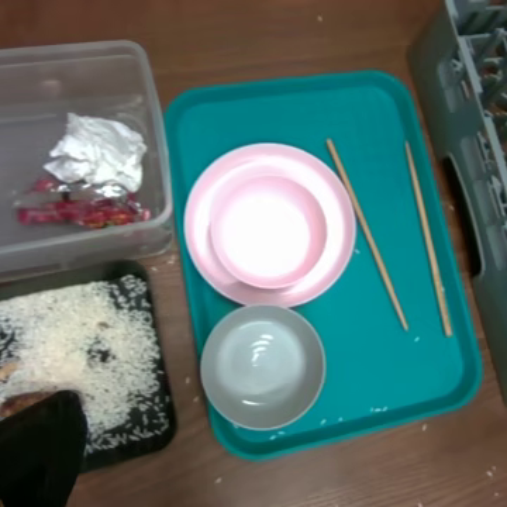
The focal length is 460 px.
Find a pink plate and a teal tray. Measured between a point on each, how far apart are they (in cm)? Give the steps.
Pink plate: pixel (258, 161), depth ≈ 51.5 cm
Teal tray: pixel (403, 375), depth ≈ 51.3 cm
Difference in the image plane ≈ 29.0 cm
Depth difference = 51.5 − 51.3 = 0.2 cm
Distance = √(difference in the image plane² + depth difference²) = √(29.0² + 0.2²) = 29.0 cm
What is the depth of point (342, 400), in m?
0.50
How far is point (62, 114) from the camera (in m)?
0.50
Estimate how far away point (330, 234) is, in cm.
51.5
